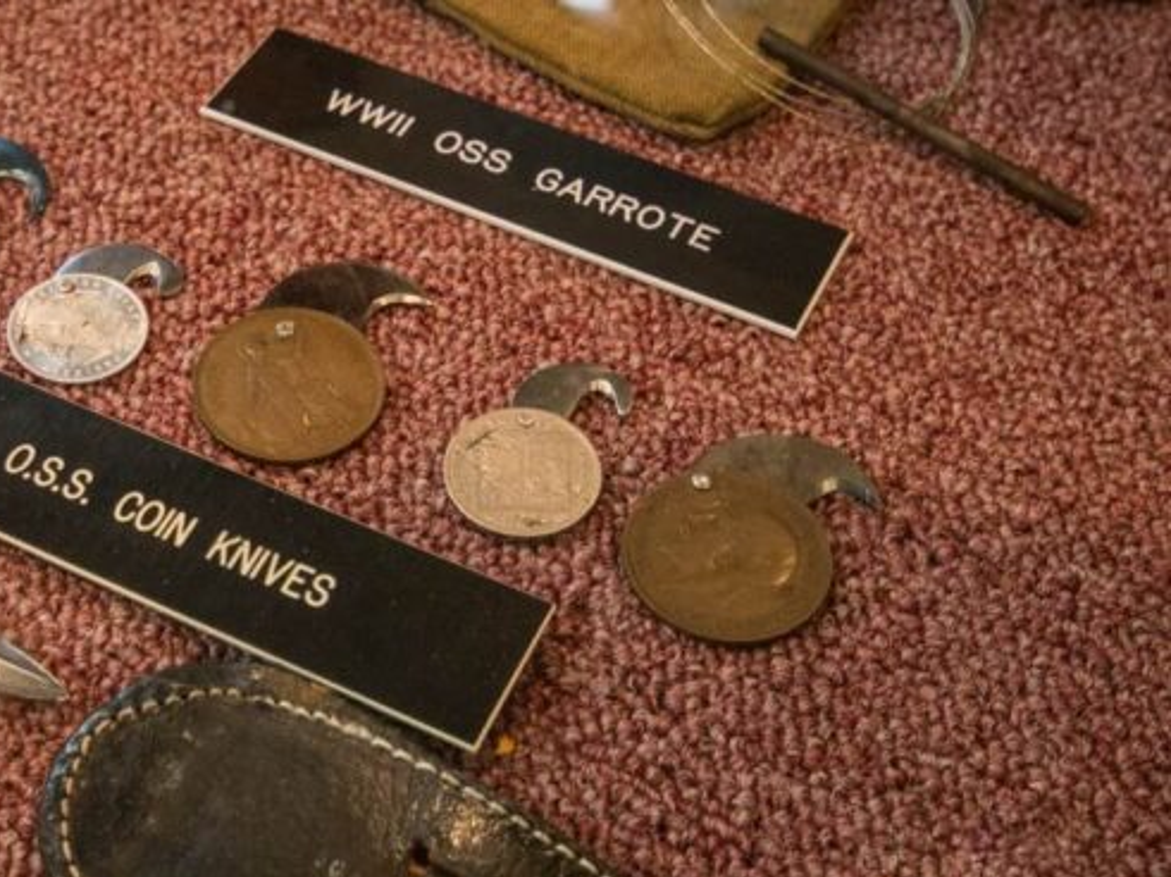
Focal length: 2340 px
The depth of the coin with hidden blade seen at (x=301, y=365) is thirty-six centimetres.
The physical length of the curved hook blade seen at (x=792, y=465) comes to roughly three centimetres.
Along its longest axis, the metal rod measures six centimetres.
A grasp on the bronze coin seen at (x=726, y=558) requires a jaw opening of about three centimetres.
The estimated depth of the metal rod from the camera is thirty-nine centimetres.
